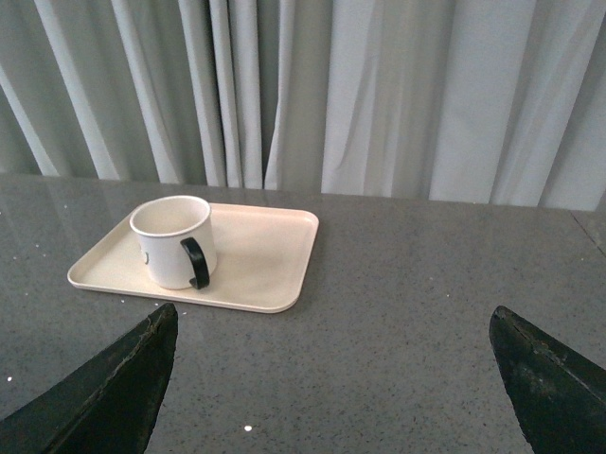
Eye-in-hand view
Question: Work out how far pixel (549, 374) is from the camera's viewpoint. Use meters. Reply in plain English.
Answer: The camera is separated from pixel (549, 374) by 0.078 m.

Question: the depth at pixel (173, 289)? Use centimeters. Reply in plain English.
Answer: Pixel (173, 289) is at a depth of 46.7 cm.

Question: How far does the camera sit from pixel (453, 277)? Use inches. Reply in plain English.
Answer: Pixel (453, 277) appears at a camera distance of 19.0 in.

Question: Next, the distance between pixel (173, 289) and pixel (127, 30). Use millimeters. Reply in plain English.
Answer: Pixel (173, 289) and pixel (127, 30) sit about 411 mm from each other.

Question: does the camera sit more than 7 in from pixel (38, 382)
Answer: Yes

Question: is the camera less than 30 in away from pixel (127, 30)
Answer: Yes

